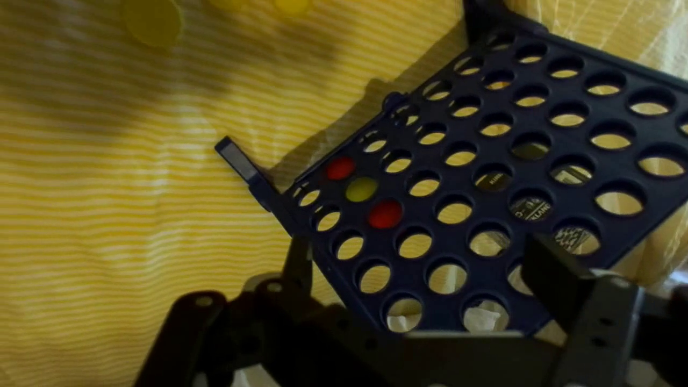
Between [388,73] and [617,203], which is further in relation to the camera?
[388,73]

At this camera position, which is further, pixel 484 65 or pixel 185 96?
pixel 484 65

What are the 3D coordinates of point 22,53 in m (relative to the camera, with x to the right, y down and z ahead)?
(-0.180, -0.079, 0.219)

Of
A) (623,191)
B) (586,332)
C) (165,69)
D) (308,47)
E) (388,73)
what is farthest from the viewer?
(388,73)

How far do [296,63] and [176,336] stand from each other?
0.851ft

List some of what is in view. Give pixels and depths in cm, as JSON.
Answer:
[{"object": "blue grid", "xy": [458, 181], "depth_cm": 27.0}]

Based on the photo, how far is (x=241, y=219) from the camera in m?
0.370

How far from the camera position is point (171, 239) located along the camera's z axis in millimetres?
337

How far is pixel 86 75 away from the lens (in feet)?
0.786

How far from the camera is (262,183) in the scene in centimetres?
33.1

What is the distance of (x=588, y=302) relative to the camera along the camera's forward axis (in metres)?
0.099

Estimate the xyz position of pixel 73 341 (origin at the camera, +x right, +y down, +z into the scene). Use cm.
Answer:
(-23.1, 12.3, 33.4)

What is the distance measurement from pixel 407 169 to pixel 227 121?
14.6 centimetres

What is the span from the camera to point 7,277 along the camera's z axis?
279 millimetres

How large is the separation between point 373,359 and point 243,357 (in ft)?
0.167

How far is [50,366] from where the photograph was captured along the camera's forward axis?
33.6 centimetres

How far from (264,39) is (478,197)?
190mm

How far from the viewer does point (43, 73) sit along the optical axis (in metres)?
0.228
